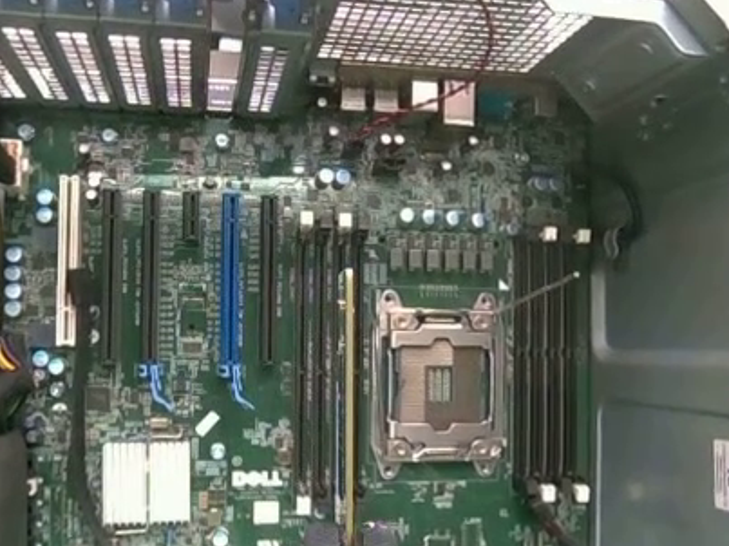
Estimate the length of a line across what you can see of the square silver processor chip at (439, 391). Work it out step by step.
Physical span ≈ 8.4 cm
Opposite edges: (439, 310), (439, 461)
Apparent span = 461 − 310 = 151 px
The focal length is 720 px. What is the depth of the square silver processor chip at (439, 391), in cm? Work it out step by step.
Depth = focal length × physical span ÷ apparent span = 720 × 8.4 ÷ 151 = 40.1 cm
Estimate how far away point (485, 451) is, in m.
0.40
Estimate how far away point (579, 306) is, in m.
0.41
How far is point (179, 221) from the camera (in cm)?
37.7
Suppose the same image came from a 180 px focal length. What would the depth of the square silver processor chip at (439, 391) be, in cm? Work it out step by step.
Depth = focal length × physical span ÷ apparent span = 180 × 8.4 ÷ 151 = 10.0 cm
